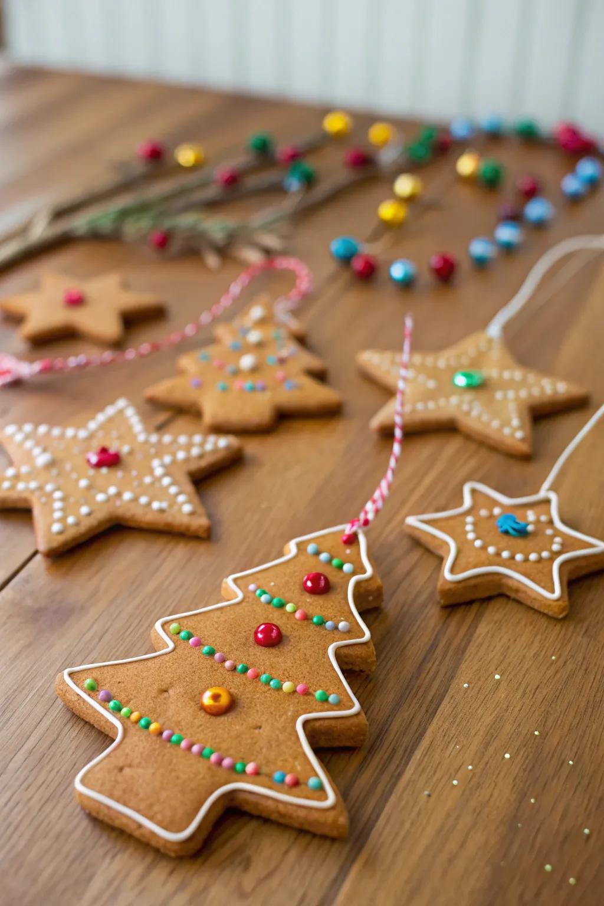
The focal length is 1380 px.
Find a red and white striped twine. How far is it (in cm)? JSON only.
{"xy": [397, 443], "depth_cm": 41.6}
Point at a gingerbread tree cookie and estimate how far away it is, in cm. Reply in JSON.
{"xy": [236, 701], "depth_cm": 34.2}
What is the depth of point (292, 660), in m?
0.35
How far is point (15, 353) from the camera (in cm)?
47.5
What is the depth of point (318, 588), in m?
0.37
